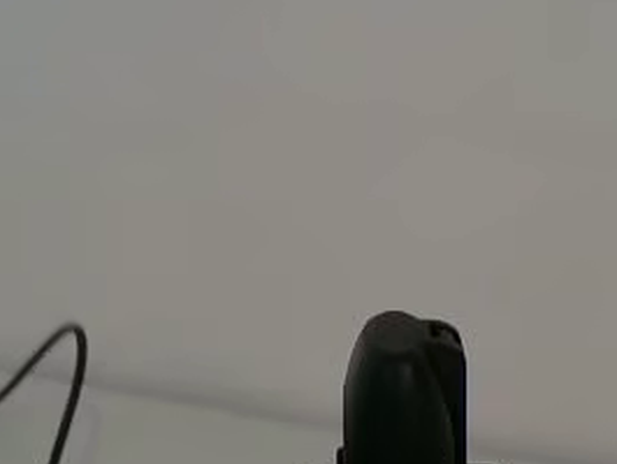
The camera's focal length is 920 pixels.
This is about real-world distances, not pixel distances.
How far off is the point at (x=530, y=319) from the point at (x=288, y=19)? 184 mm
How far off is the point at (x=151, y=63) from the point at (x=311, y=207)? 106 mm
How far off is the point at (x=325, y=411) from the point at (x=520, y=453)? 112 mm
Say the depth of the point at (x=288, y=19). 433 mm
